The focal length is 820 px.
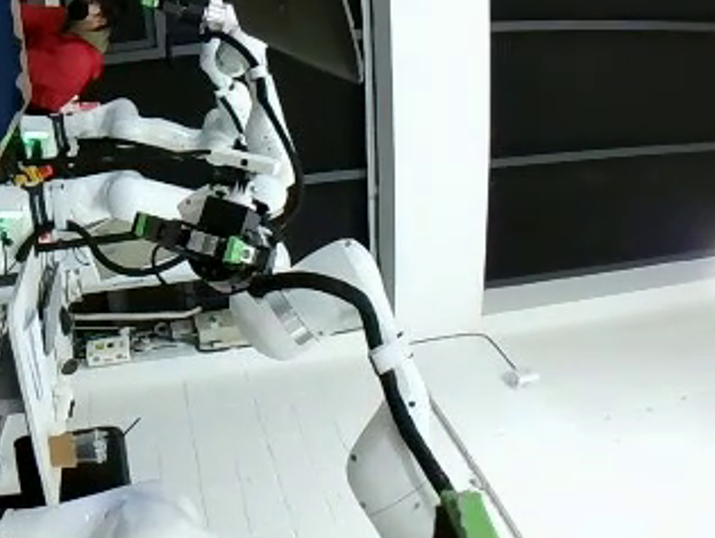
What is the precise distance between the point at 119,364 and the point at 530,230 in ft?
9.829

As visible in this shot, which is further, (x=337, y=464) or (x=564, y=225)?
(x=564, y=225)

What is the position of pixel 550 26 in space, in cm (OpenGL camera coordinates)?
(128.7, 155.6, -511.5)

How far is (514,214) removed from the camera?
567.4 cm

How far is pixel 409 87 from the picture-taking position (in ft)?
15.861

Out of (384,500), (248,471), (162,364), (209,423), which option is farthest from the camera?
(162,364)

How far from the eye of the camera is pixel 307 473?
14.036ft

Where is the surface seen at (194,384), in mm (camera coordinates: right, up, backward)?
(-1022, -733, -5088)

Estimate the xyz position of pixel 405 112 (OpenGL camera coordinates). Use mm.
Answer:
(301, 937, -4902)

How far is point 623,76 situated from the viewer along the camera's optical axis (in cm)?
543.2

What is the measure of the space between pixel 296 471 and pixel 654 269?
338.6 centimetres

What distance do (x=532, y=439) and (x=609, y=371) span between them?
90.8cm

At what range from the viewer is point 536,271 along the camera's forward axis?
5937mm

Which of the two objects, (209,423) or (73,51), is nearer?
(73,51)

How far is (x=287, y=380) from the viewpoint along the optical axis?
16.784 ft

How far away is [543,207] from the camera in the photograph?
18.763 feet

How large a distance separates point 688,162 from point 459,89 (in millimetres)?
2142

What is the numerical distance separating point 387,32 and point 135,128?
96.55 inches

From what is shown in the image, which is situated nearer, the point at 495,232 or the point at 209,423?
the point at 209,423

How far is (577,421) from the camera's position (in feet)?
14.914

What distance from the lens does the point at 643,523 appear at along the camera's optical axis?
373.9cm

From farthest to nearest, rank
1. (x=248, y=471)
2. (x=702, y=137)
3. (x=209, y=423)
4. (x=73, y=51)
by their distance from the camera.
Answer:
1. (x=702, y=137)
2. (x=209, y=423)
3. (x=248, y=471)
4. (x=73, y=51)

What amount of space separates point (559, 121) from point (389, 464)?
4839 millimetres
